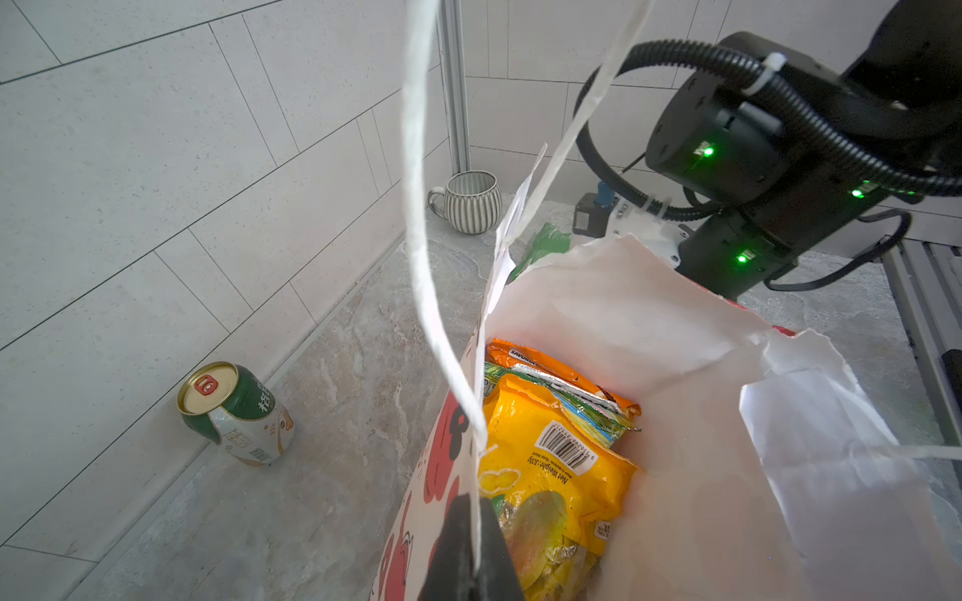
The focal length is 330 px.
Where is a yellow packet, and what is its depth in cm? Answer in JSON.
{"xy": [552, 479], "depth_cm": 25.0}
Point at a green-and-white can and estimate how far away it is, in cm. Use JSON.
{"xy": [228, 407], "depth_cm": 30.9}
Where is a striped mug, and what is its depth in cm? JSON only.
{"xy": [479, 211], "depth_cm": 59.3}
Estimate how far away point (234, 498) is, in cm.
36.4
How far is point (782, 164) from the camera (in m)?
0.182
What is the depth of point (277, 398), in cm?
43.7
